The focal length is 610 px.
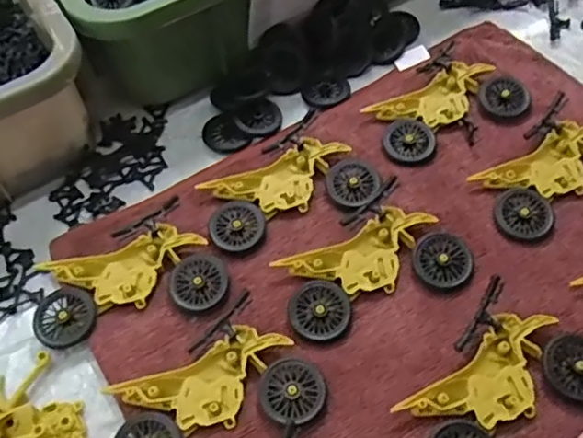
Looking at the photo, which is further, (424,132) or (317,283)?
(424,132)

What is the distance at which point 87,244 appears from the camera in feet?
1.303

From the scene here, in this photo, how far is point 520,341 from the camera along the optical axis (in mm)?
345

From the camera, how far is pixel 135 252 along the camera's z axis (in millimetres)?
391

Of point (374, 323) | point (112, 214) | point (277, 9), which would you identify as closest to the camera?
point (374, 323)

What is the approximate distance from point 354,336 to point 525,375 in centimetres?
9.7

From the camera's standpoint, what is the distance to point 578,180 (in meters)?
0.409

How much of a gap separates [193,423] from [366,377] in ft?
0.330

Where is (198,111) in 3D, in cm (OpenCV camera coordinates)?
(-7.3, -8.4, 47.6)

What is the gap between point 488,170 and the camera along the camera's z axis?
41.2 centimetres

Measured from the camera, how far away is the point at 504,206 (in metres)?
0.399

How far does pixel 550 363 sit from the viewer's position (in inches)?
13.36

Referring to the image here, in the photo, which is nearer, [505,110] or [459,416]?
[459,416]

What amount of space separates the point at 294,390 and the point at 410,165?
184 millimetres

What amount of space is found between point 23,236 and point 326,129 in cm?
22.8

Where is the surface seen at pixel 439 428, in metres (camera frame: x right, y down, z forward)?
(0.079, 0.112, 0.325)

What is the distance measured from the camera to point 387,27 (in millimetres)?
507

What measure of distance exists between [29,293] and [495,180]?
0.319 meters

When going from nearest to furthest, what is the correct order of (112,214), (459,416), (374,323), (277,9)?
1. (459,416)
2. (374,323)
3. (112,214)
4. (277,9)

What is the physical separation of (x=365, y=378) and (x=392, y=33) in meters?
0.299

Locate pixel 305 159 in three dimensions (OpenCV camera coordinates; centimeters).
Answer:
(1.0, -4.2, 42.6)

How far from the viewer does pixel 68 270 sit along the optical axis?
1.266 feet
